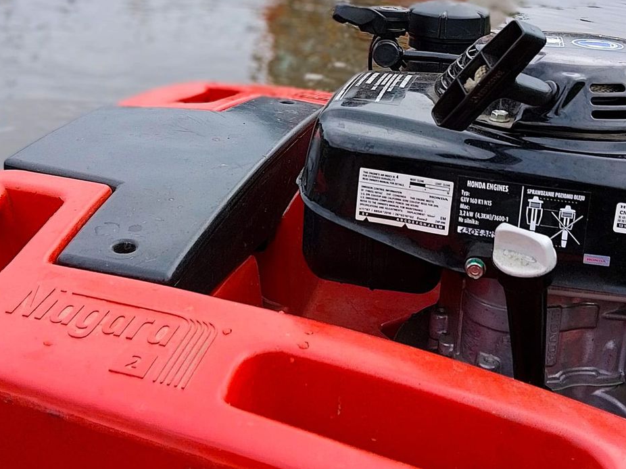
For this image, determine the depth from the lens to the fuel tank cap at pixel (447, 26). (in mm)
1211 mm from the camera.
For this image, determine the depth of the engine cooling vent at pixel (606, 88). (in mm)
1044 mm from the camera.
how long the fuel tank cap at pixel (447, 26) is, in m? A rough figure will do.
I make the fuel tank cap at pixel (447, 26) about 0.07 m.
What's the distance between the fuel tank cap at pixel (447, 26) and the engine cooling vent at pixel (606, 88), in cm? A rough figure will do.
They're about 20 cm apart.
